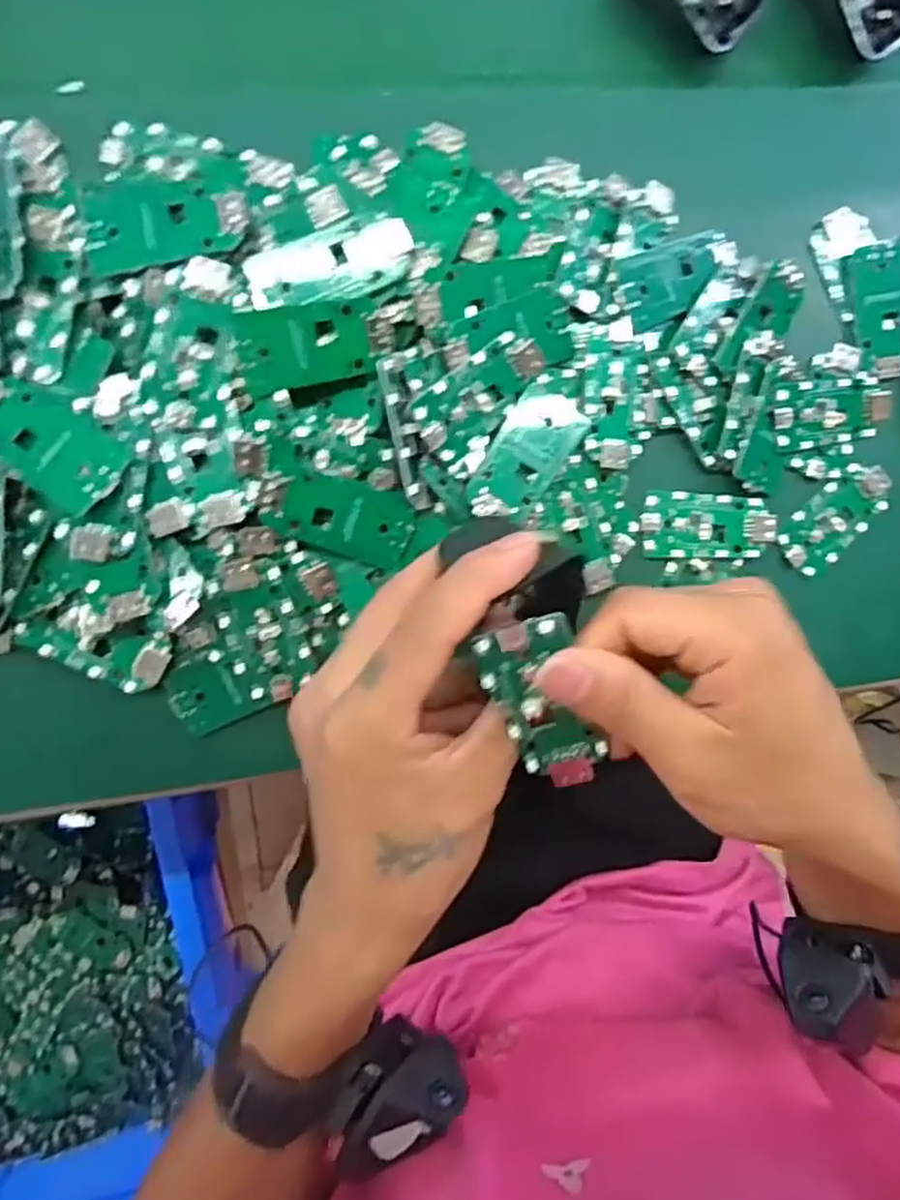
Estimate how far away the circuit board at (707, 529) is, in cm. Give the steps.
Endpoints: (638, 522), (776, 534)
True size ≈ 6.7 cm
Size in pixels = √((776 - 638)² + (534 - 522)²) = 139 px
Focal length ≈ 750 px
Depth = focal length × true size / size in pixels = 750 × 6.7 / 139 = 36.2 cm
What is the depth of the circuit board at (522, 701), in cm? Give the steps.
Endpoints: (512, 619), (561, 787)
True size ≈ 5.8 cm
Size in pixels = √((561 - 512)² + (787 - 619)²) = 175 px
Depth = focal length × true size / size in pixels = 750 × 5.8 / 175 = 24.9 cm
